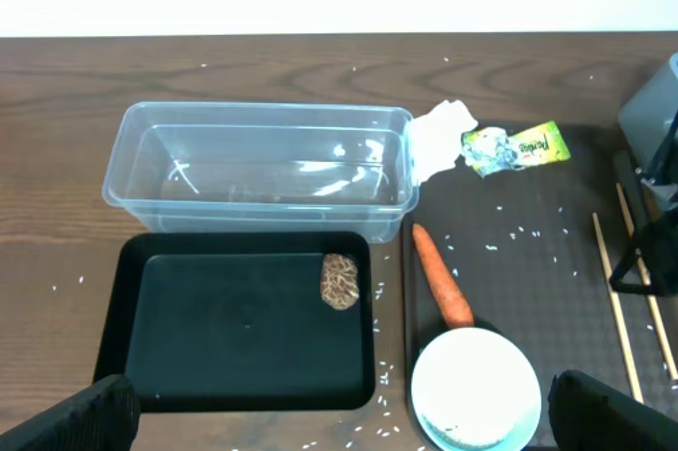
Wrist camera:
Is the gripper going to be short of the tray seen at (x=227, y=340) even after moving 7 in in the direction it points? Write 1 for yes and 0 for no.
1
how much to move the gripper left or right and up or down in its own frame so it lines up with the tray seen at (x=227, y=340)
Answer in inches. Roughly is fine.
5 left, 9 down
